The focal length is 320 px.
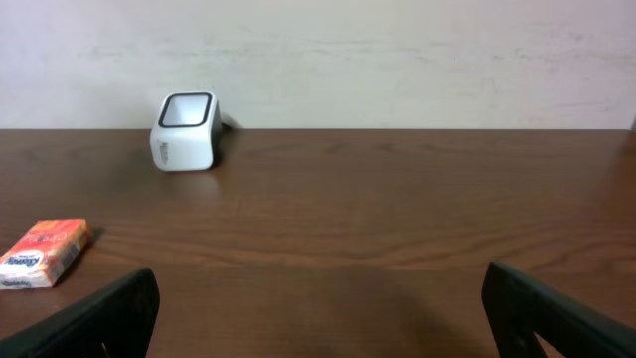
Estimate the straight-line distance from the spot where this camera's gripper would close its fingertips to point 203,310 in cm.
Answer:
22.0

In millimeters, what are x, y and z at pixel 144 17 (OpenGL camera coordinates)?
(-280, 263, -524)

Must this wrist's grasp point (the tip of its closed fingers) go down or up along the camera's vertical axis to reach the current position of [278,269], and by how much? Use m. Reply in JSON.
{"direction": "down", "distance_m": 0.055}

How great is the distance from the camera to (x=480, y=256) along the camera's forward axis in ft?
1.055

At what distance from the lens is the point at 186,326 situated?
26.4 cm

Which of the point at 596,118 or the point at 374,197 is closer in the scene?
the point at 374,197

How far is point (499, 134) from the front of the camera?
56.7cm

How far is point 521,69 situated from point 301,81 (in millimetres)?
376

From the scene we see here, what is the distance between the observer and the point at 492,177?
0.449m

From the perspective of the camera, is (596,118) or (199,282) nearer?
(199,282)

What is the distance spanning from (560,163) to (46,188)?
2.456 feet

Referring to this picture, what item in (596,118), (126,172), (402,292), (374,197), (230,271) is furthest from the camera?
(596,118)

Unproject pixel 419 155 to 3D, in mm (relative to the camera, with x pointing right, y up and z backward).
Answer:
(165, 35, -508)

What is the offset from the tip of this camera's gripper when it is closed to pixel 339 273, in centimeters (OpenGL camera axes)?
(2.3, -5.7, -21.2)

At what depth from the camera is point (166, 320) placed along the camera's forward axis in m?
0.269

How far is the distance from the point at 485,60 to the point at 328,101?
0.898ft

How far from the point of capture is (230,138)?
1.894ft

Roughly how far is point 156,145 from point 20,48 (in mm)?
355

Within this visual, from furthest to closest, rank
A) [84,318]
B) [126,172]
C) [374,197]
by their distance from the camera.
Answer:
[126,172] > [374,197] > [84,318]

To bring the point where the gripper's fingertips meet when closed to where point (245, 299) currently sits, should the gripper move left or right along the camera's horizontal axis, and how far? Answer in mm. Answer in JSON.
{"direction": "left", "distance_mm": 61}

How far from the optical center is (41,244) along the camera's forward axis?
0.309 m

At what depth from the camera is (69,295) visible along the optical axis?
292 mm

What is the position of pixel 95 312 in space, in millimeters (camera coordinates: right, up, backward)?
(-48, -30, -71)

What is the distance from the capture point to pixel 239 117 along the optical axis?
608mm

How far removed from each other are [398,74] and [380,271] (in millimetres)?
375

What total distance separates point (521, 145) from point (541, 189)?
0.442 feet

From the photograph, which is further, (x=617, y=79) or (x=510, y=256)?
(x=617, y=79)
